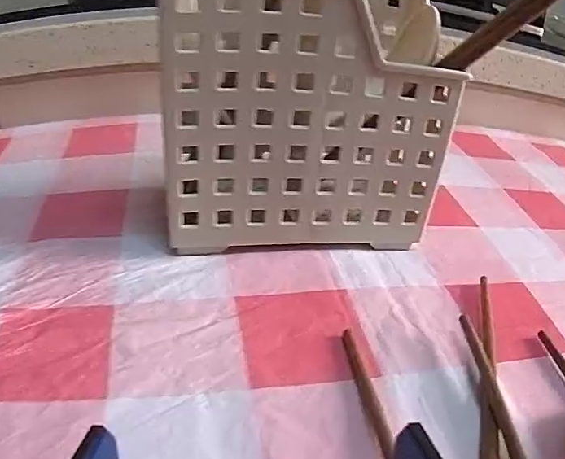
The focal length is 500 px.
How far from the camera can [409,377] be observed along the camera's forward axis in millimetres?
203

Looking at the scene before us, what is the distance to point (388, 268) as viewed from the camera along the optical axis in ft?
0.884

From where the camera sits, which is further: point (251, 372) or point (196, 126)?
point (196, 126)

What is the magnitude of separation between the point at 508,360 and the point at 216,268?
0.498 feet

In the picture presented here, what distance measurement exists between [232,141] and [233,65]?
0.120 feet

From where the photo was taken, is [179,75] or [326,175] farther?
[326,175]

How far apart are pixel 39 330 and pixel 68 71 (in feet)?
0.873

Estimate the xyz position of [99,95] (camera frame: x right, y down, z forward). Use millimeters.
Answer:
(-156, -121, 409)

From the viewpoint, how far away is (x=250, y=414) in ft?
0.591

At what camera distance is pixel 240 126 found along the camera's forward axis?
22.7 cm

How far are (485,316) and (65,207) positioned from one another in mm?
252

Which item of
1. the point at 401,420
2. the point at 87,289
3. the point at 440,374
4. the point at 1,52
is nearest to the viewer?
the point at 401,420

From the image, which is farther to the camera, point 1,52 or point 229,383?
point 1,52

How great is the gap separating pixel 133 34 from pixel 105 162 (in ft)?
0.365

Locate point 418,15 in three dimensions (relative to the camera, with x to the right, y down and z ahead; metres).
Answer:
(0.079, -0.127, 0.269)

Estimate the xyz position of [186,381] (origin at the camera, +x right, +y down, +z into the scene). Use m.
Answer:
(-0.038, 0.060, 0.191)

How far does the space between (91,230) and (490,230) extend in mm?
252

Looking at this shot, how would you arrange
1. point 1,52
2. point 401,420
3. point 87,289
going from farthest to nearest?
point 1,52 > point 87,289 > point 401,420

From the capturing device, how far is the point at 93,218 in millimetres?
288

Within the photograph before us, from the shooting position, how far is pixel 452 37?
1.461ft

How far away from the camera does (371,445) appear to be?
0.173 metres

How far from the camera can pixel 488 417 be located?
185mm

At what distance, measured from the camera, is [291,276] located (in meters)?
0.255
